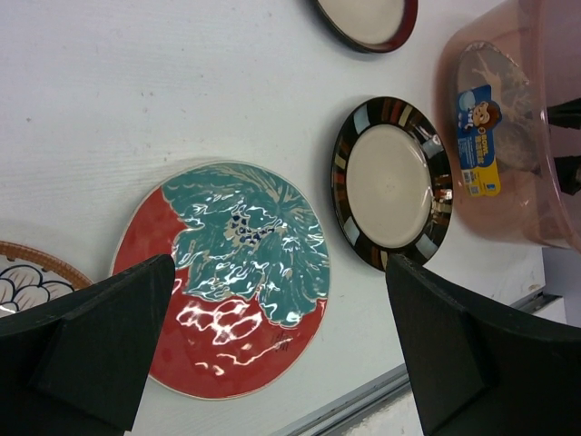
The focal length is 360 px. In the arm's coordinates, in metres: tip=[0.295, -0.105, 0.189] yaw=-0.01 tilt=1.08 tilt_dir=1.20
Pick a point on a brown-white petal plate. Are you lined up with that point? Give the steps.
Brown-white petal plate: pixel (34, 277)
Where the gripper would land if it went straight down: (167, 257)
Offset right in the image ≈ -0.094 m
Offset up in the image ≈ -0.012 m
Image right, in the arm's axes = (cos(yaw), sin(yaw)) = (cos(-0.01), sin(-0.01)) = (1.000, -0.010)
Image up, in the arm's axes = (-sin(yaw), cos(yaw)) = (0.010, 1.000)
Move = offset right · image right + offset up · image up = -0.094 · (1.000, -0.010) + (-0.012) · (0.010, 1.000) = (-0.094, -0.011) m
Target = tip + move = (0.295, -0.105) + (-0.094, -0.011) = (0.201, -0.116) m
Distance to move = √((-0.094)² + (-0.011)²) = 0.095 m
Lined up (within 0.02 m)? 0.095 ≥ 0.02, so no
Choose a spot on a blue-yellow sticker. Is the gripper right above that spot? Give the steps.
Blue-yellow sticker: pixel (478, 111)
Where the gripper would land if it went straight down: (167, 257)
Offset right in the image ≈ 0.363 m
Offset up in the image ≈ 0.183 m
Image right, in the arm's axes = (cos(yaw), sin(yaw)) = (cos(-0.01), sin(-0.01)) = (1.000, -0.010)
Image up, in the arm's axes = (-sin(yaw), cos(yaw)) = (0.010, 1.000)
Move = offset right · image right + offset up · image up = 0.363 · (1.000, -0.010) + 0.183 · (0.010, 1.000) = (0.365, 0.179) m
Target = tip + move = (0.295, -0.105) + (0.365, 0.179) = (0.660, 0.074) m
Distance to move = √(0.365² + 0.179²) = 0.407 m
Lined up (within 0.02 m)? 0.407 ≥ 0.02, so no
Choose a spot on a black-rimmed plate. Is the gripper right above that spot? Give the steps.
Black-rimmed plate: pixel (390, 165)
Where the gripper would land if it went straight down: (167, 257)
Offset right in the image ≈ 0.281 m
Offset up in the image ≈ 0.116 m
Image right, in the arm's axes = (cos(yaw), sin(yaw)) = (cos(-0.01), sin(-0.01)) = (1.000, -0.010)
Image up, in the arm's axes = (-sin(yaw), cos(yaw)) = (0.010, 1.000)
Move = offset right · image right + offset up · image up = 0.281 · (1.000, -0.010) + 0.116 · (0.010, 1.000) = (0.282, 0.113) m
Target = tip + move = (0.295, -0.105) + (0.282, 0.113) = (0.577, 0.008) m
Distance to move = √(0.282² + 0.113²) = 0.304 m
Lined up (within 0.02 m)? 0.304 ≥ 0.02, so no
